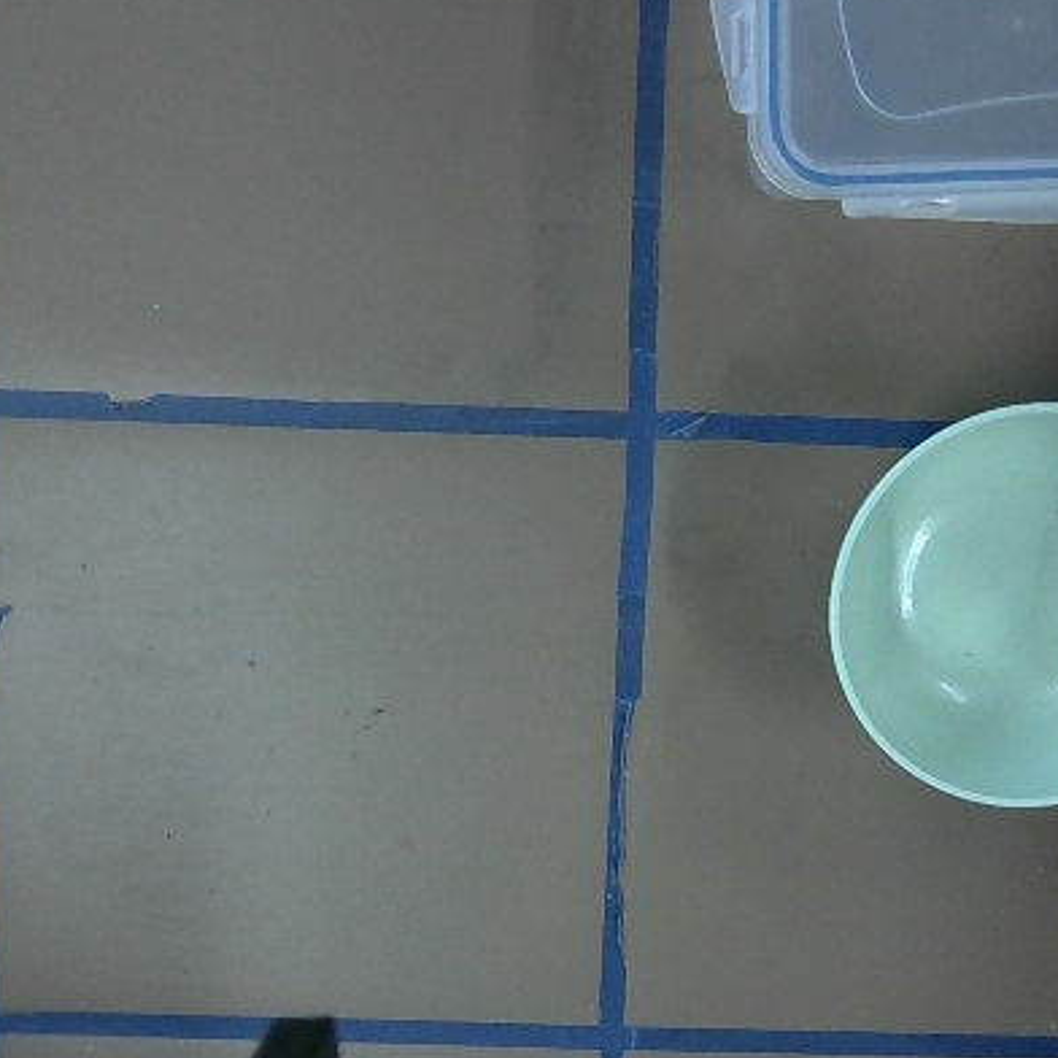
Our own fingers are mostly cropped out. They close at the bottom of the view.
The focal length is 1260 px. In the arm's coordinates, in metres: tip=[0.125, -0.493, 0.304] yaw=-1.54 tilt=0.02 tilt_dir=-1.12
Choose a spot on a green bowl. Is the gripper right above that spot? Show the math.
Green bowl: at (1037, 578)
Spot straight below the gripper: (641, 655)
Error right in the picture: about 0.147 m
Error up in the picture: about 0.025 m
Picture right, in the arm's axes = (cos(yaw), sin(yaw)) = (cos(-1.54), sin(-1.54)) = (0.031, -1.000)
Picture up, in the arm's axes = (-sin(yaw), cos(yaw)) = (1.000, 0.031)
Move = error right * picture right + error up * picture up = 0.147 * (0.031, -1.000) + 0.025 * (1.000, 0.031) = (0.030, -0.146) m
Goal = tip + move = (0.125, -0.493) + (0.030, -0.146) = (0.155, -0.639) m
Distance to move = sqrt(0.030^2 + (-0.146)^2) = 0.149 m
Lined up (within 0.02 m)? 0.149 >= 0.02, so no
